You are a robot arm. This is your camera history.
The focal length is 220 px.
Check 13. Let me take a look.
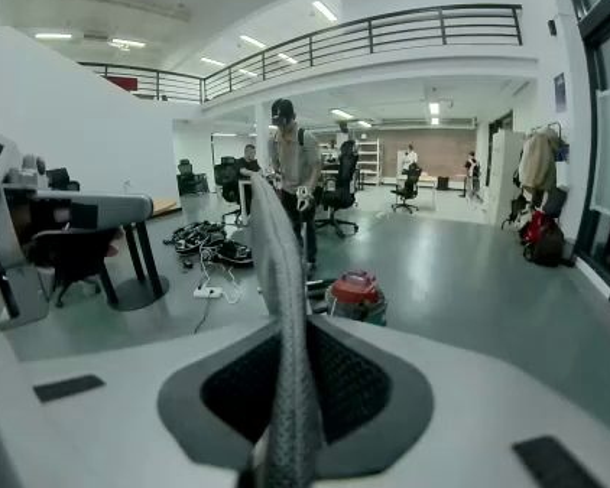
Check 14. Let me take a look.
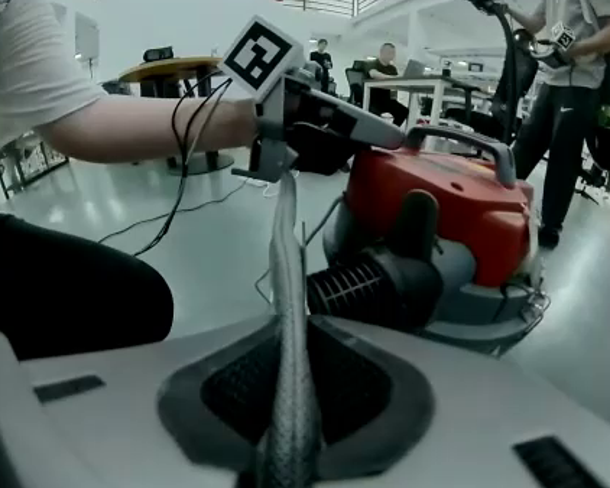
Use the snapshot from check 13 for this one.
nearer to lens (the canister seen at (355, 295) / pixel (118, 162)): The canister seen at (355, 295)
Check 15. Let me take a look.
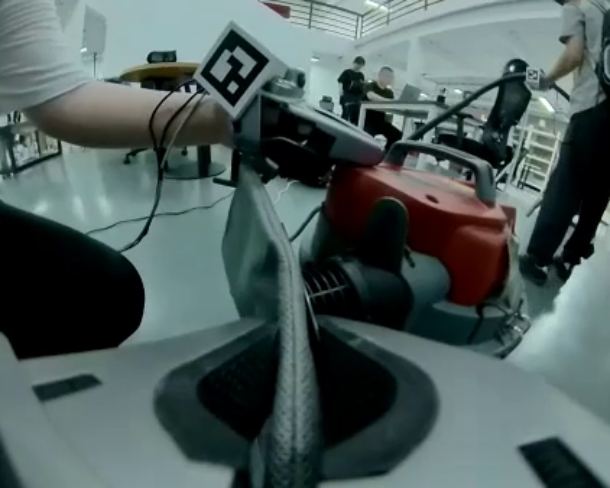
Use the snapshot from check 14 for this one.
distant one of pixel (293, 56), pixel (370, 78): Pixel (370, 78)
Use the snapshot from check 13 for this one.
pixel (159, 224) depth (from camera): 11.5ft
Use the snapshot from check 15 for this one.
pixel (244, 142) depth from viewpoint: 0.7ft
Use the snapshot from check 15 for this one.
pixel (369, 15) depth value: 12.7ft
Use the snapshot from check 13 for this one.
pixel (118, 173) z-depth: 9.5ft
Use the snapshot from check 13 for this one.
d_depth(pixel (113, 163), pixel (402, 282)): 3.1ft
